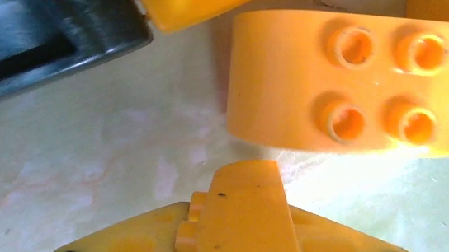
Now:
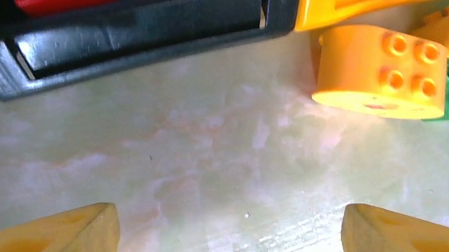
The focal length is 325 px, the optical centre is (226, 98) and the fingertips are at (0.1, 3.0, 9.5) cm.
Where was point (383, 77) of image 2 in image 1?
[324, 118]
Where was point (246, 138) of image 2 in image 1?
[142, 187]
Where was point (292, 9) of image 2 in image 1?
[114, 6]
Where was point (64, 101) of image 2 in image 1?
out of view
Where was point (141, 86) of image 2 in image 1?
out of view
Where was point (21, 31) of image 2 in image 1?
out of view
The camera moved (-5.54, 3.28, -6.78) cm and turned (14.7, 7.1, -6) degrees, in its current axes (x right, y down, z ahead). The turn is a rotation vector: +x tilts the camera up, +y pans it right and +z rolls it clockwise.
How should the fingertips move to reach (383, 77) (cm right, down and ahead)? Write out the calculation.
In image 1: (324, 118)
Lens distortion: small
Corrected for the turn = (324, 118) rotated by (-14.7, -7.1, 6) degrees = (278, 212)
Shift in y = 212 - 77 = 135 px
Pixels from centre = 212 - 98 = 114 px
Depth = (focal length * move down - pixels from centre * move ahead) / shift = (325 * 3.28 - 114 * (-6.78)) / 135 = (1066 - (-772.92)) / 135 = 1838.92 / 135 = 13.6 cm
Right of the camera = (x - centre x) * depth / focal length = (383 - 226) * 13.6 / 325 = 6.6 cm
Down from the camera = (y - centre y) * depth / focal length = (77 - 98) * 13.6 / 325 = -0.9 cm
Offset = (right, down, depth) - fingertips = (6.6, -0.9, 13.6) - (0.1, 3.0, 9.5) = (6.5, -3.9, 4.1) cm
If I closed now, would that point be between the fingertips? no
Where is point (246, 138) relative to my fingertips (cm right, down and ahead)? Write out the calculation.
In image 1: (142, 187)
Lens distortion: small
Corrected for the turn = (142, 187) rotated by (-14.7, -7.1, 6) degrees = (70, 279)
Shift in x = 70 - 246 = -176 px
Pixels from centre = 70 - 226 = -156 px
Depth = (focal length * move right - pixels from centre * move ahead) / shift = (325 * (-5.54) - (-156) * (-6.78)) / (-176) = (-1800.5 - 1057.68) / (-176) = -2858.18 / (-176) = 16.2 cm
Right of the camera = (x - centre x) * depth / focal length = (246 - 226) * 16.2 / 325 = 1.0 cm
Down from the camera = (y - centre y) * depth / focal length = (138 - 98) * 16.2 / 325 = 2.0 cm
Offset = (right, down, depth) - fingertips = (1.0, 2.0, 16.2) - (0.1, 3.0, 9.5) = (0.9, -1.0, 6.7) cm
If I closed now, would that point be between the fingertips? no
